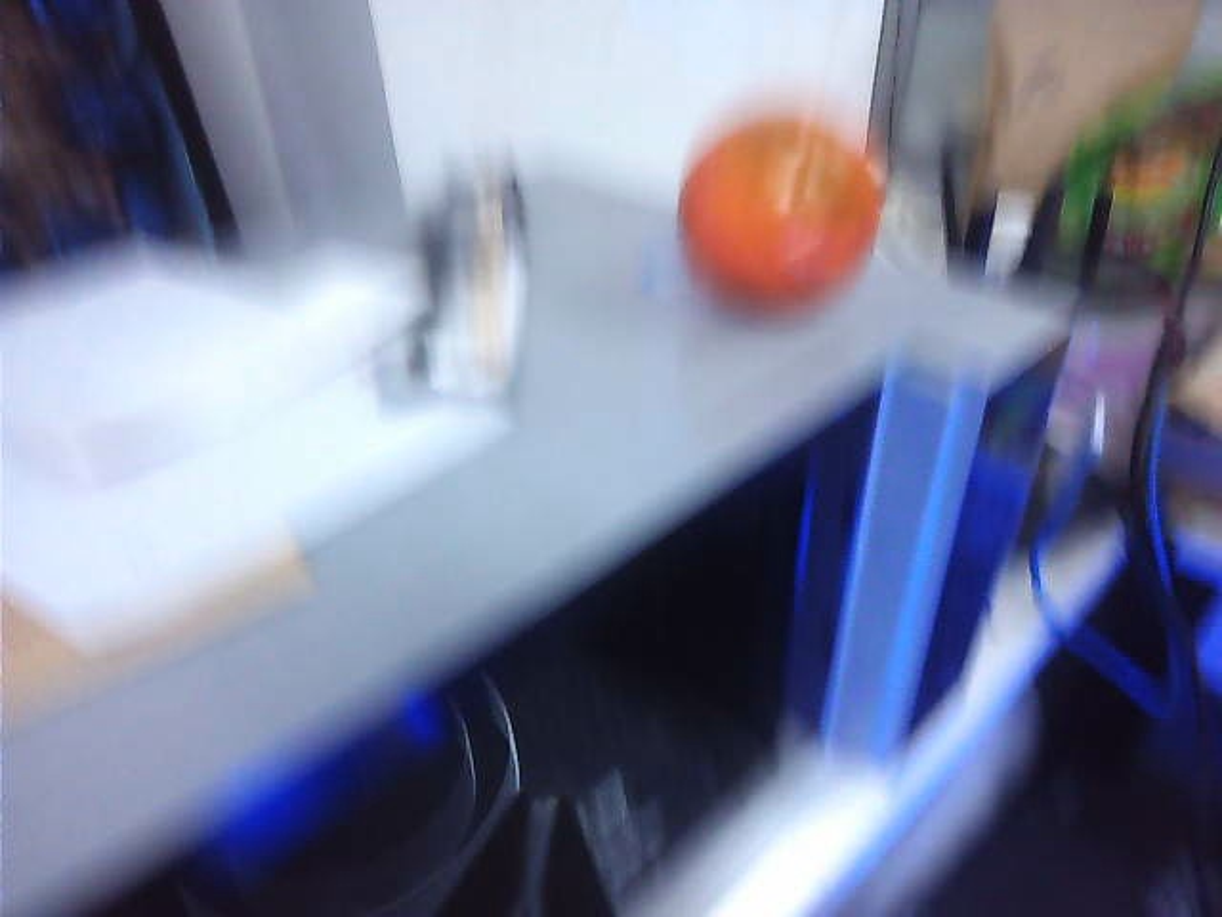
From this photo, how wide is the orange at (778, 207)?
Width-wise, the orange at (778, 207) comes in at 7.2 cm.

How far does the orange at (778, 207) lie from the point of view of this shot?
The orange at (778, 207) appears at a camera distance of 30.0 cm.

